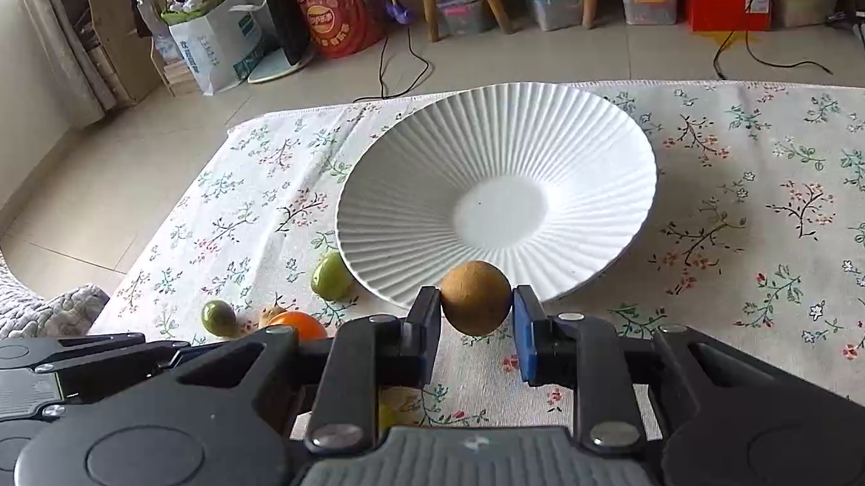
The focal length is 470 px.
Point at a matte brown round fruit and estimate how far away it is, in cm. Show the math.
Pixel: (473, 291)
Edge pixels: (475, 261), (475, 335)
Span in the image = 335 - 261 = 74 px
Actual span ≈ 2.2 cm
Distance = focal length * actual span / span in the image = 470 * 2.2 / 74 = 14.0 cm
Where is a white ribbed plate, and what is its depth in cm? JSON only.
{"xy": [529, 179], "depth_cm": 33.6}
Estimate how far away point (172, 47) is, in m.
1.483
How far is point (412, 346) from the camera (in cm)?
9.7
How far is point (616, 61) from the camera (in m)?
1.052
